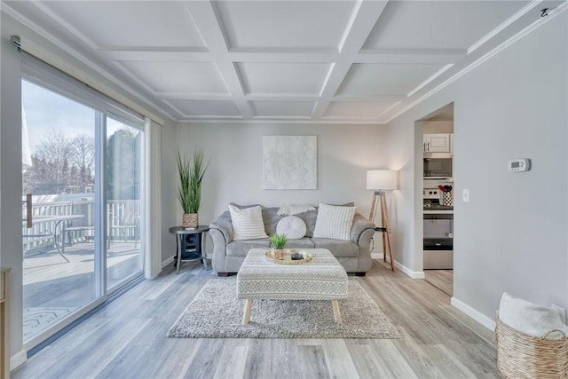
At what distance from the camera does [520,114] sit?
2.08 metres

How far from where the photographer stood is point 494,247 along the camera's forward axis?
233cm

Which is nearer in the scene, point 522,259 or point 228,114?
point 522,259

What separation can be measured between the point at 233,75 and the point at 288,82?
63 centimetres

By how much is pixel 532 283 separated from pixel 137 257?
429 centimetres

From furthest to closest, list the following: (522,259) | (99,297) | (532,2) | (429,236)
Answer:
(429,236) → (99,297) → (522,259) → (532,2)

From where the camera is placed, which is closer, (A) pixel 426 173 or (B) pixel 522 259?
(B) pixel 522 259

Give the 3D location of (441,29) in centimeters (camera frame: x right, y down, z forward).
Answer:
(122, -124, 204)

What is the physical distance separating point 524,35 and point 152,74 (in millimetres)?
3377

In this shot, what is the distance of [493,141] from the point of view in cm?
234

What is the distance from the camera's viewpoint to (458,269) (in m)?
2.82

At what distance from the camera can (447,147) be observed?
420cm

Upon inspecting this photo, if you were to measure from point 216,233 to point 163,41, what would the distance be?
239 cm

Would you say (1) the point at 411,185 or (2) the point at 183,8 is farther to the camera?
(1) the point at 411,185

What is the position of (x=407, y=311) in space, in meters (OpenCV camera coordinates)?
(1.26, 1.24, 2.68)

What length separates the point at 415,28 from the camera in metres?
2.02

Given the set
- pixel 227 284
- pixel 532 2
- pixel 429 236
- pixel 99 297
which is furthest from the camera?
pixel 429 236

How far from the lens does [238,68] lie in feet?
8.80

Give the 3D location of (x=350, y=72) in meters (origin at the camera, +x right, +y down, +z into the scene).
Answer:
(0.70, -1.23, 2.77)

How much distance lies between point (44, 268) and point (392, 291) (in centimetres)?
353

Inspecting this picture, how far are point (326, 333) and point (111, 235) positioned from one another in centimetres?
260

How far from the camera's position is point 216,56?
2.38 m

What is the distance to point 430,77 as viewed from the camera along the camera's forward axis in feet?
9.50
